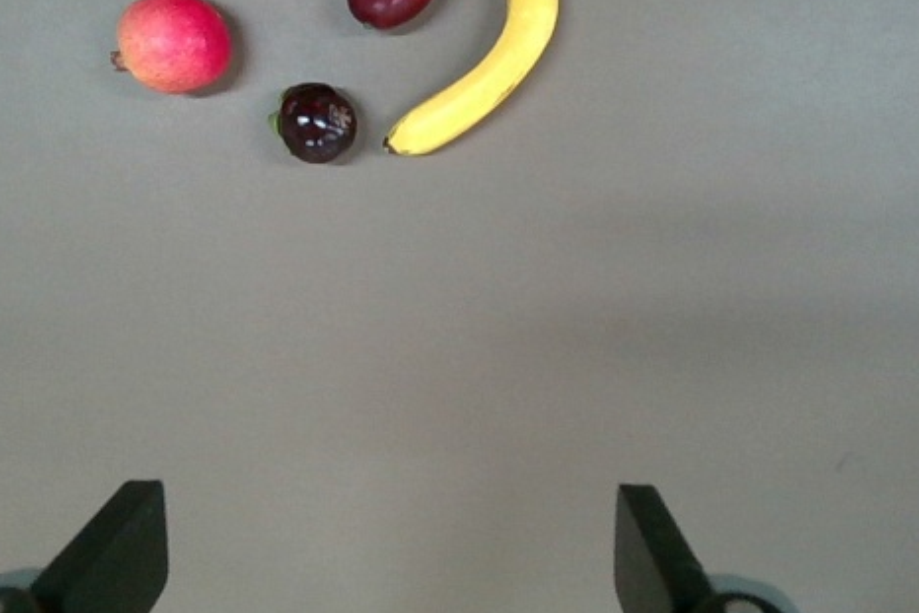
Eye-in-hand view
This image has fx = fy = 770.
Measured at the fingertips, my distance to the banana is 443 millimetres.
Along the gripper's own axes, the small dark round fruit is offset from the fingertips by 81 millimetres left, 112 millimetres up and 414 millimetres forward.
